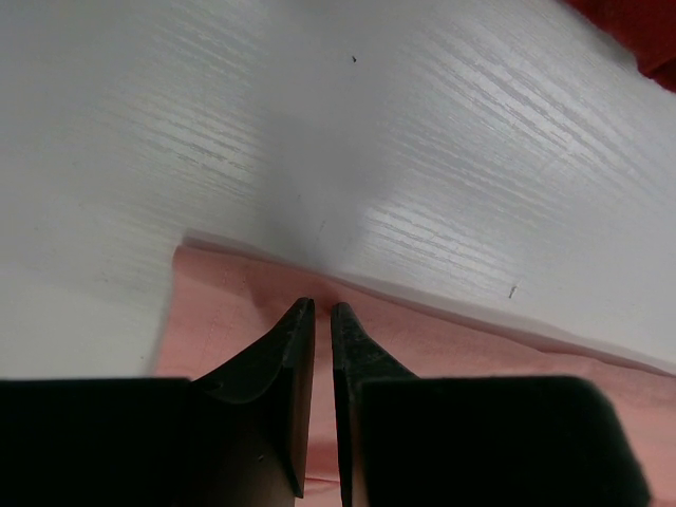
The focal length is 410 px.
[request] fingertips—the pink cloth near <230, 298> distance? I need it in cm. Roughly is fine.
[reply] It's 4 centimetres.
